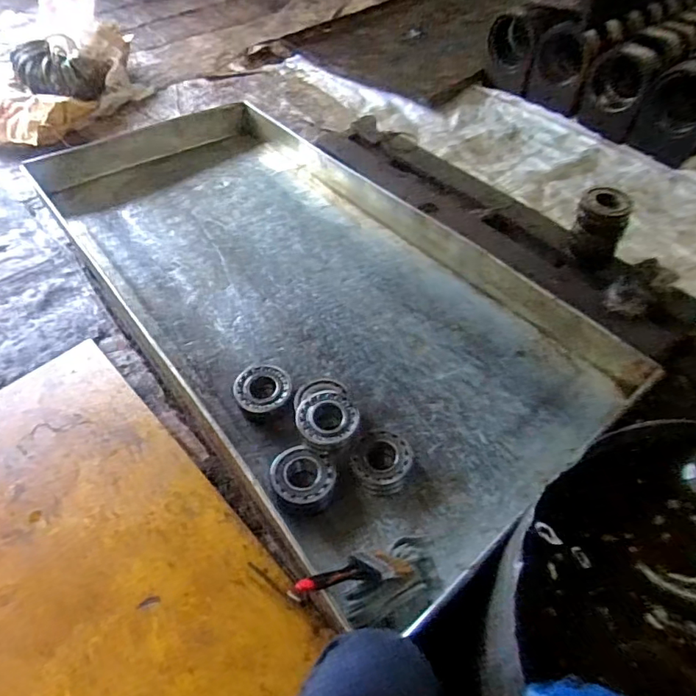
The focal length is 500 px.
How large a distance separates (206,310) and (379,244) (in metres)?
0.467

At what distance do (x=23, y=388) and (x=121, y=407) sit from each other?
27.0 cm

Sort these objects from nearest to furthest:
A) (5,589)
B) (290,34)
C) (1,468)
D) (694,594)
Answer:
(694,594) → (5,589) → (1,468) → (290,34)

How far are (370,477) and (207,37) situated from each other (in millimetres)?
2440

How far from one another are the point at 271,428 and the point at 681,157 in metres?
2.164

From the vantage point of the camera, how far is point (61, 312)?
51.85 inches

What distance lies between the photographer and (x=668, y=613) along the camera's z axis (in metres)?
0.582

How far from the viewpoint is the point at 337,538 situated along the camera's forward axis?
0.828 m

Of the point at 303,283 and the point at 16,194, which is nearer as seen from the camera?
the point at 303,283

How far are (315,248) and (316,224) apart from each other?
0.298ft

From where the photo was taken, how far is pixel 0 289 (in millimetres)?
1370

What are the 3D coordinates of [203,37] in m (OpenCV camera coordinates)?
(-0.705, -1.517, 2.422)

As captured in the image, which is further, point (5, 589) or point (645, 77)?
point (645, 77)

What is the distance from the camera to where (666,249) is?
1361 millimetres

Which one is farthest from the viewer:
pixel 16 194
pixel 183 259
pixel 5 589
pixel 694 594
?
pixel 16 194

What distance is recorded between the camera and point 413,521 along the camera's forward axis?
2.752 feet

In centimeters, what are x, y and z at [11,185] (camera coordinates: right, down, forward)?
(-111.8, -53.9, 164.9)

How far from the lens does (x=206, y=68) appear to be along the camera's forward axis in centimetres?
222.9

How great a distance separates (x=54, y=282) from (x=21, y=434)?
19.36 inches

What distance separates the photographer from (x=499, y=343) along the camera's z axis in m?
1.047

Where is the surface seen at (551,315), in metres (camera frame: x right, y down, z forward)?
(0.416, -0.067, 1.016)

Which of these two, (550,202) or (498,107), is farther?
(498,107)

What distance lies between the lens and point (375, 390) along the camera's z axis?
1007mm
